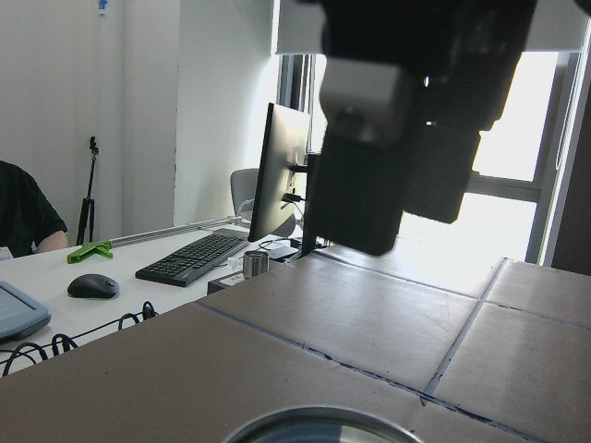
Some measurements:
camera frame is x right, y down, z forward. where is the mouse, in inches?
(-17.9, 5.4, 37.3)
